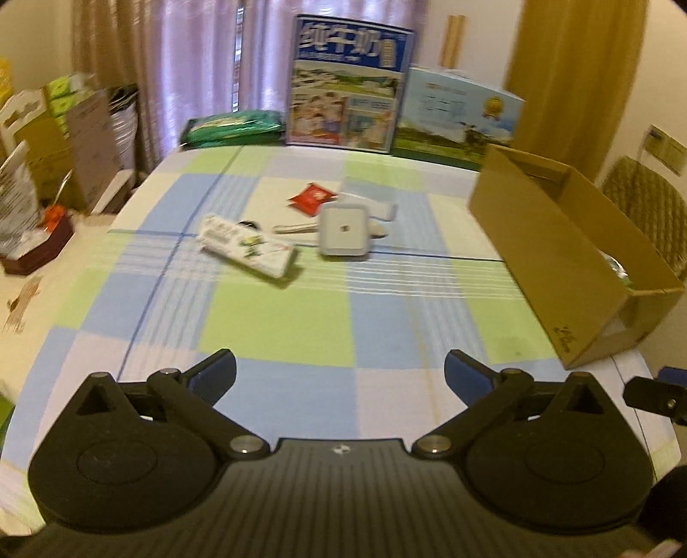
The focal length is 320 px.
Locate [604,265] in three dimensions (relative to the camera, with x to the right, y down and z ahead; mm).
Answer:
(270, -9, 247)

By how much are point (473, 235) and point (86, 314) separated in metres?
0.542

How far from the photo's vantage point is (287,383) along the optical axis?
264mm

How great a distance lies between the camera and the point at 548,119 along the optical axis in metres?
0.696

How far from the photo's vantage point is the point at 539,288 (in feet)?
1.166

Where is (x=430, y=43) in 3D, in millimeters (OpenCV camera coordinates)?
(372, -960, 1046)

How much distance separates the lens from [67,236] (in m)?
0.703

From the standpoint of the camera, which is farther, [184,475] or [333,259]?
[333,259]

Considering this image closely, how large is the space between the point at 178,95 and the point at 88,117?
23.17 inches

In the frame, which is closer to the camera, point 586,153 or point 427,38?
point 586,153

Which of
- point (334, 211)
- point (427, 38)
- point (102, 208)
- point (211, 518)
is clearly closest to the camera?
point (211, 518)

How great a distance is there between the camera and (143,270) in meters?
0.331

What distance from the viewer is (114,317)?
27.6 centimetres

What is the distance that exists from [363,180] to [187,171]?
0.317 metres

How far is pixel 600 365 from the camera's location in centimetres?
30.6

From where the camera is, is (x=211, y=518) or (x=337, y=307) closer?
(x=211, y=518)

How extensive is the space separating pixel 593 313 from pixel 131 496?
0.380 meters

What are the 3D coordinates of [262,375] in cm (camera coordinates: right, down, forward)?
(-6.9, 8.8, 26.5)

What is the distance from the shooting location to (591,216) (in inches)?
17.50

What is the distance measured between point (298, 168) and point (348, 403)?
42.5cm

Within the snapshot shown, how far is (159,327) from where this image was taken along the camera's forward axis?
0.281m

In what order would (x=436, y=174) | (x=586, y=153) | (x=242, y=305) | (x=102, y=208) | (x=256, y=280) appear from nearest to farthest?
1. (x=242, y=305)
2. (x=256, y=280)
3. (x=436, y=174)
4. (x=586, y=153)
5. (x=102, y=208)

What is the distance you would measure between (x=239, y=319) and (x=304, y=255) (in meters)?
0.120
